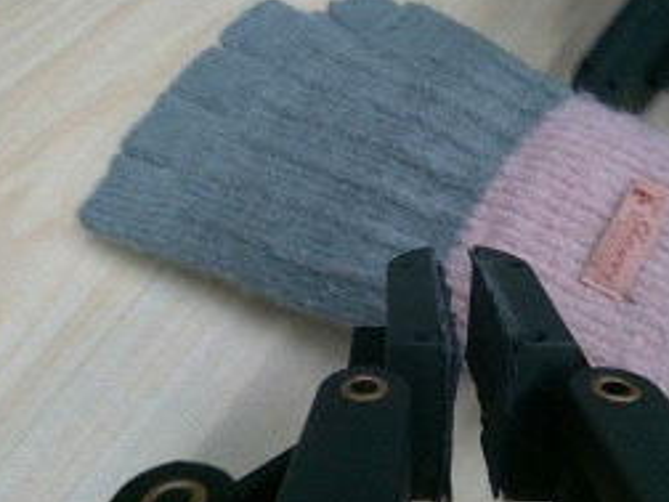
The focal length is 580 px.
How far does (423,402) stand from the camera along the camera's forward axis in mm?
76

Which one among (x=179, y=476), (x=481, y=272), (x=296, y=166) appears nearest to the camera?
(x=179, y=476)

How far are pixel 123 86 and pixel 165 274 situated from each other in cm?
7.1

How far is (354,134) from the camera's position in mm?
164

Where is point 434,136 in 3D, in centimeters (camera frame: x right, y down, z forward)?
(2.8, -3.2, 16.0)

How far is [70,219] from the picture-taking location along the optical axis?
0.565 feet

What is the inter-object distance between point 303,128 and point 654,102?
0.12 m

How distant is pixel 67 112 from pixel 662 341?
0.595 ft

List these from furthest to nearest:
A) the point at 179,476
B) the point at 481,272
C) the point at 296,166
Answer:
1. the point at 296,166
2. the point at 481,272
3. the point at 179,476

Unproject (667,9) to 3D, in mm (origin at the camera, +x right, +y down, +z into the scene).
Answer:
(99, -72, 161)

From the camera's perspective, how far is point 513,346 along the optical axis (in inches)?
2.90

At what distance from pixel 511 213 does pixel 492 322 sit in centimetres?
6.2

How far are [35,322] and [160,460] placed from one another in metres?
0.05

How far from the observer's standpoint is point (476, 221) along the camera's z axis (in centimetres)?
14.0

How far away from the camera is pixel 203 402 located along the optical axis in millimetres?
147

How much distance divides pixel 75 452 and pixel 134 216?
63mm

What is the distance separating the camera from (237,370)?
151 millimetres

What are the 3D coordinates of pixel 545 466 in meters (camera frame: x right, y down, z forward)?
(0.028, 0.029, 0.073)

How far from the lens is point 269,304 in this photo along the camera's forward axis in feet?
0.52

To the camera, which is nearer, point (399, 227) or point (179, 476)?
point (179, 476)

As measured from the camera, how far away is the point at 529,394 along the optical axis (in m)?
0.07

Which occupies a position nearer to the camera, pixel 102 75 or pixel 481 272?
pixel 481 272

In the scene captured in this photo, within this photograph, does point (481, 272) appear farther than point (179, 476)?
Yes
